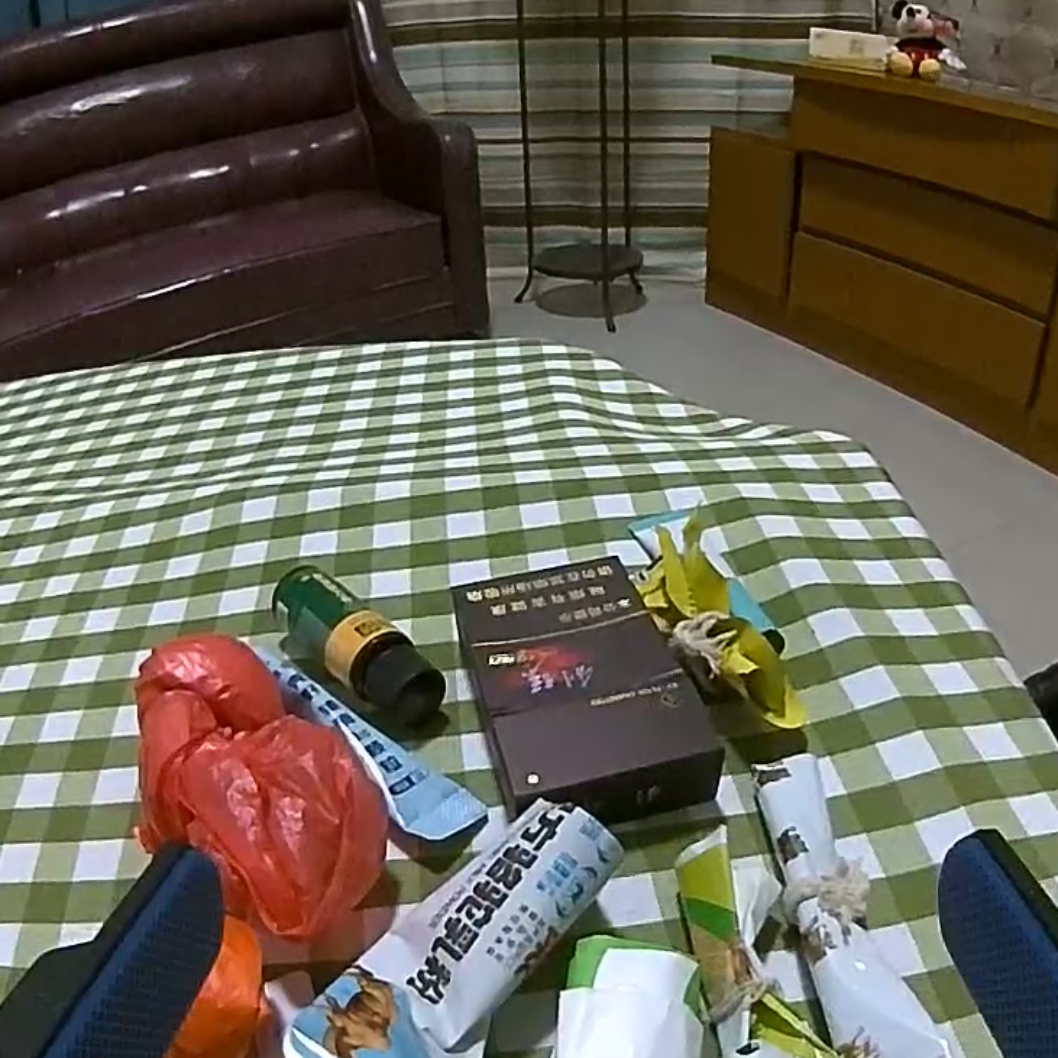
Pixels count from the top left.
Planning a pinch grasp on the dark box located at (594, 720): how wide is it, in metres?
About 0.056 m across.
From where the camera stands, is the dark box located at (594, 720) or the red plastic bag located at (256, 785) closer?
Going with the red plastic bag.
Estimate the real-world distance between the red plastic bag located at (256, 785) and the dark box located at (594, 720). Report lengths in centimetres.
roughly 8.5 cm
